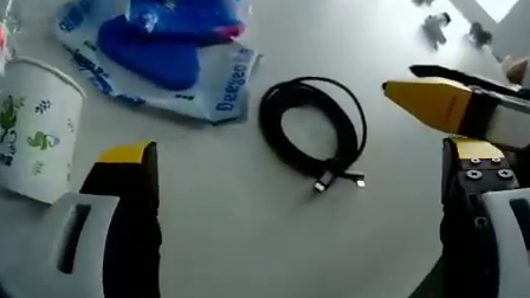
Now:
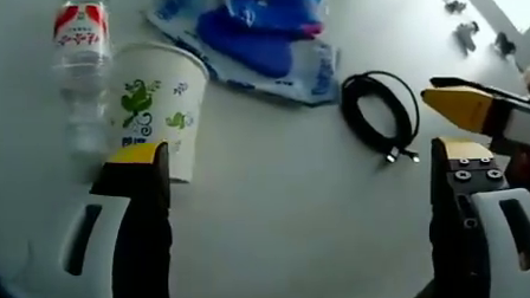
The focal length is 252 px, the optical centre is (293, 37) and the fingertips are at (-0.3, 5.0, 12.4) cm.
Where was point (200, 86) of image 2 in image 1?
[74, 103]
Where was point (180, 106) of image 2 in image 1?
[42, 125]
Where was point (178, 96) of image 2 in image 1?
[39, 114]
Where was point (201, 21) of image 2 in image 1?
[101, 30]
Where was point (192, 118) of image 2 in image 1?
[57, 138]
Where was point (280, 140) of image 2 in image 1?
[177, 164]
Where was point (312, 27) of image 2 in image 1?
[229, 29]
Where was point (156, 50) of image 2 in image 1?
[26, 66]
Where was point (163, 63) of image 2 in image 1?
[30, 79]
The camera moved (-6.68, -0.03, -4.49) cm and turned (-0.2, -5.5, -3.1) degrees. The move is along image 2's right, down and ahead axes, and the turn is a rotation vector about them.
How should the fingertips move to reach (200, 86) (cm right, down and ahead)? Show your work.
Same point in image 1: (74, 103)
Lens distortion: too large to triangulate
Depth by eye ≈ 16.3 cm
Right of the camera ≈ -6.4 cm
Down from the camera ≈ 3.4 cm
Offset = (right, down, depth) - fingertips = (-6.4, 3.4, 16.3) - (-0.3, 5.0, 12.4) = (-6.1, -1.6, 3.9) cm
Between the fingers? no
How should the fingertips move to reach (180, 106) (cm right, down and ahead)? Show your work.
Same point in image 1: (42, 125)
Lens distortion: too large to triangulate
Depth by eye ≈ 13.7 cm
Right of the camera ≈ -6.8 cm
Down from the camera ≈ 4.1 cm
Offset = (right, down, depth) - fingertips = (-6.8, 4.1, 13.7) - (-0.3, 5.0, 12.4) = (-6.5, -0.9, 1.3) cm
Between the fingers? no
